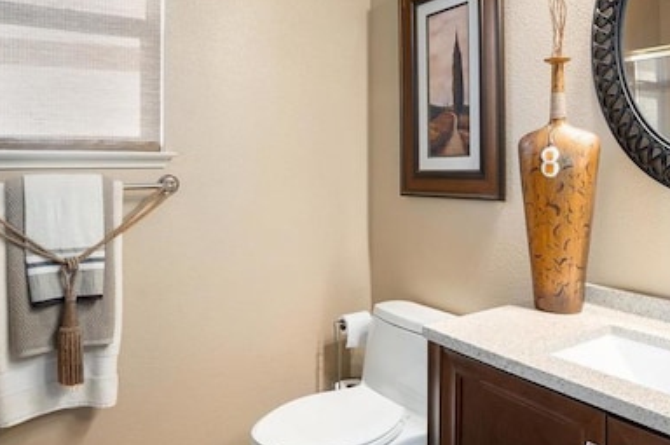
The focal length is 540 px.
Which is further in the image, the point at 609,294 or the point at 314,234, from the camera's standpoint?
the point at 314,234

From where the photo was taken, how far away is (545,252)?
137 cm

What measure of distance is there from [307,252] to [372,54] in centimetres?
90

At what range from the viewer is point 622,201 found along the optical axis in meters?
1.37

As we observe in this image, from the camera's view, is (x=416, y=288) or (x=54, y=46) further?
(x=416, y=288)

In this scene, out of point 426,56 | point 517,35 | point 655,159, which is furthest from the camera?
point 426,56

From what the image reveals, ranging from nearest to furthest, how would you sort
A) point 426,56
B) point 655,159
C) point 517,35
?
point 655,159
point 517,35
point 426,56

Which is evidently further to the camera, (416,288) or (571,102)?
(416,288)

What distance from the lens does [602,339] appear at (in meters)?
1.25

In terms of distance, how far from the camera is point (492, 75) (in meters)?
1.68

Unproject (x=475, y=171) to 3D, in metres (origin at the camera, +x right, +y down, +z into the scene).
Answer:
(0.48, -0.18, 1.80)

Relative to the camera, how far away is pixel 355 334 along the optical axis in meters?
2.18

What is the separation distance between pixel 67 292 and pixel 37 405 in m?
0.35

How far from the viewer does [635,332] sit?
48.3 inches

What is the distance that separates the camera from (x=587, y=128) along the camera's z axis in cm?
143

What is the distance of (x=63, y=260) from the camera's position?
1731mm

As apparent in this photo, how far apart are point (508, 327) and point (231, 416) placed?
1.28m

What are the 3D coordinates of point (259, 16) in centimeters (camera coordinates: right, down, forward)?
(-29, -80, 204)

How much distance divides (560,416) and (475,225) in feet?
3.02

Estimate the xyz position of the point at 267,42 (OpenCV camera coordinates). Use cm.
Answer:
(-26, -71, 207)

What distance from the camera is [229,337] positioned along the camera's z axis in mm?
2119

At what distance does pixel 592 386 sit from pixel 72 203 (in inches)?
60.9

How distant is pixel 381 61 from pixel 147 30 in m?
0.94
